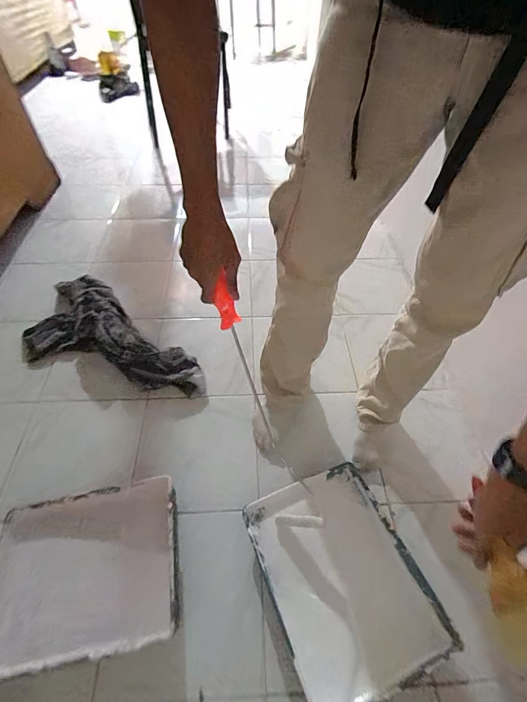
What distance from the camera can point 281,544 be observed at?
2.242 ft

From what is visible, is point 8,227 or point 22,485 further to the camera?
point 8,227

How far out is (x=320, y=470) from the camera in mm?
794

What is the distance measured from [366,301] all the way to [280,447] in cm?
70.3

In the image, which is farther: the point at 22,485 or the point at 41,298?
the point at 41,298

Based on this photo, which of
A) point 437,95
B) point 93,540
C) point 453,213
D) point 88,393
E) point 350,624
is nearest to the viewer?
point 437,95

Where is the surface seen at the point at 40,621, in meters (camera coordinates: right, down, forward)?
(-0.410, 0.497, 0.621)

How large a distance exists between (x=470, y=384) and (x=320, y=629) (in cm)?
60.5

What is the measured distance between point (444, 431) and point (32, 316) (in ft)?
4.951

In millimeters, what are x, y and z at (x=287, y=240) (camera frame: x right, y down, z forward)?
(42, -195, 595)

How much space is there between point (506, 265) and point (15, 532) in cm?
102.7

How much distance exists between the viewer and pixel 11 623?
2.029 ft

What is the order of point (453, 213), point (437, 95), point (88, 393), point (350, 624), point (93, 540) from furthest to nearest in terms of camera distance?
1. point (88, 393)
2. point (93, 540)
3. point (350, 624)
4. point (453, 213)
5. point (437, 95)

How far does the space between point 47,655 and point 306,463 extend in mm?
584

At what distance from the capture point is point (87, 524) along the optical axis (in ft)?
2.362

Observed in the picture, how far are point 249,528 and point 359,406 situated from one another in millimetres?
395

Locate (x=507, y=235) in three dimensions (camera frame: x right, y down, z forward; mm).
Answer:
(331, -156, 458)

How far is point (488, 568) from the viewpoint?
1.408 feet

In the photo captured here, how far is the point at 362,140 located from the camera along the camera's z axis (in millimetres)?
462

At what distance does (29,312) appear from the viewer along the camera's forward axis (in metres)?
1.339

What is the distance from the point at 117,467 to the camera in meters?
0.824

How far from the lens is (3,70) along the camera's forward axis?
1335mm

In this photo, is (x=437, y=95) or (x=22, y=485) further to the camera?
(x=22, y=485)
